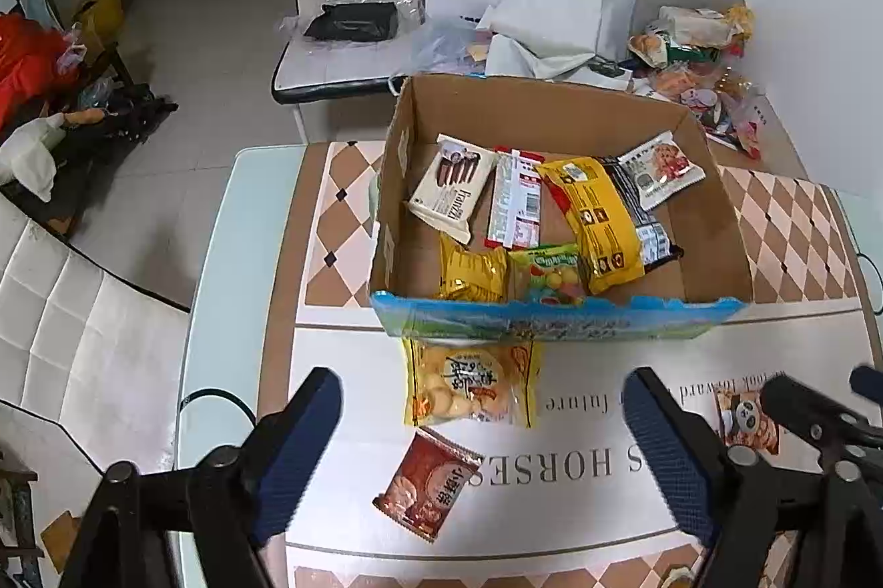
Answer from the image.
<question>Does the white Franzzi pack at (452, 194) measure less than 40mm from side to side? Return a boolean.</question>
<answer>False</answer>
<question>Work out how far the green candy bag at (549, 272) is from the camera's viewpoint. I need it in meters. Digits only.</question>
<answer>0.377</answer>
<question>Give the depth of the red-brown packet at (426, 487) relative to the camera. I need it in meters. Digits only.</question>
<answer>0.309</answer>
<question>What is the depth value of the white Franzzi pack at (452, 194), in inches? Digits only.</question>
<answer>15.8</answer>
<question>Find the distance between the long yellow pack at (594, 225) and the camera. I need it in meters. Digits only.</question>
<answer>0.390</answer>
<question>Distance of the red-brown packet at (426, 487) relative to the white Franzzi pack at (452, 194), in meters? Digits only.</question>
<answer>0.274</answer>
